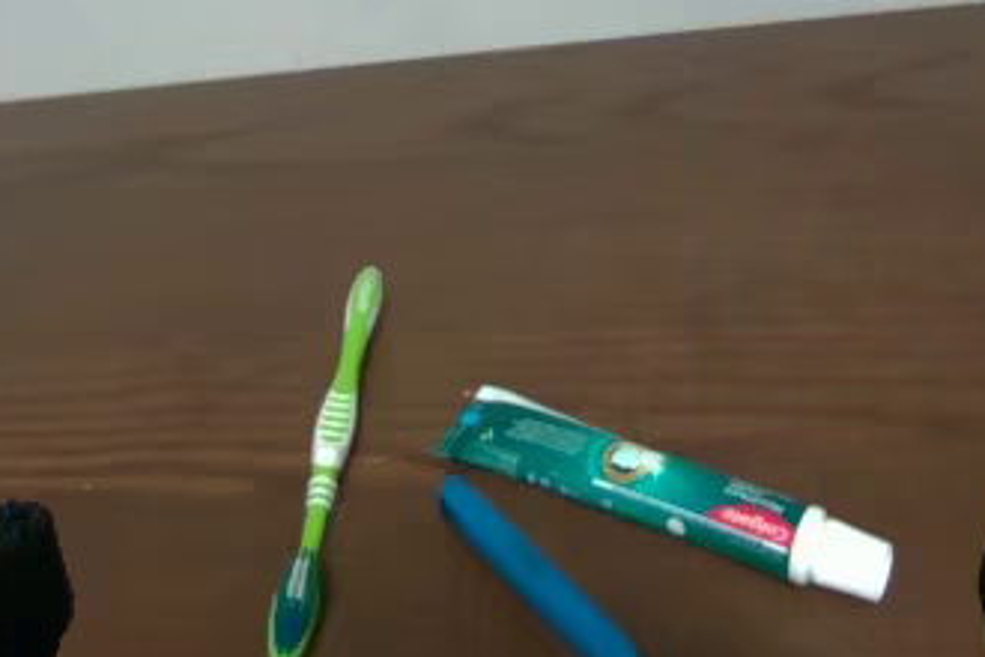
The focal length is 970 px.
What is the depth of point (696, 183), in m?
0.46
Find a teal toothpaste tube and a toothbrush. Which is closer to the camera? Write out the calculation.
Teal toothpaste tube: at (514, 437), depth ≈ 31.6 cm
Toothbrush: at (296, 598), depth ≈ 27.4 cm
Depths: 27.4 < 31.6
Closer: toothbrush
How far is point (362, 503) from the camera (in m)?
0.31
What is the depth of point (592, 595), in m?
0.28
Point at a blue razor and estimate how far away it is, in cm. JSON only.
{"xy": [496, 539], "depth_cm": 28.1}
